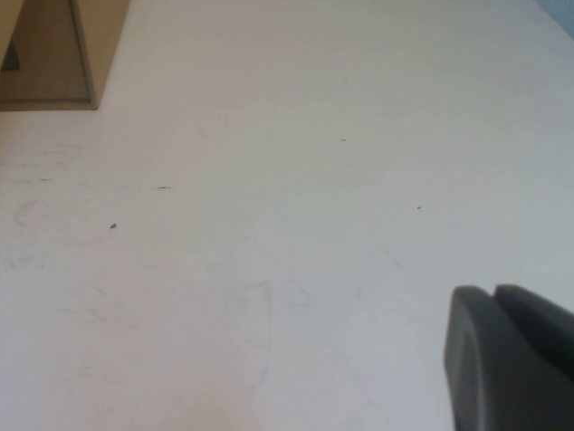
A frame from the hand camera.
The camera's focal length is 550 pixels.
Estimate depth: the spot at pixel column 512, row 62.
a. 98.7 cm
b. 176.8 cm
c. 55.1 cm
c
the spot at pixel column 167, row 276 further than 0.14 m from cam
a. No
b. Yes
b
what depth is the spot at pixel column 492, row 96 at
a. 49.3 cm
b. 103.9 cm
a
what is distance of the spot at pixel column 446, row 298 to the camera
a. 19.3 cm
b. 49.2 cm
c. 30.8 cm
c
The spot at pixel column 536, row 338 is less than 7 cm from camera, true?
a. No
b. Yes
a
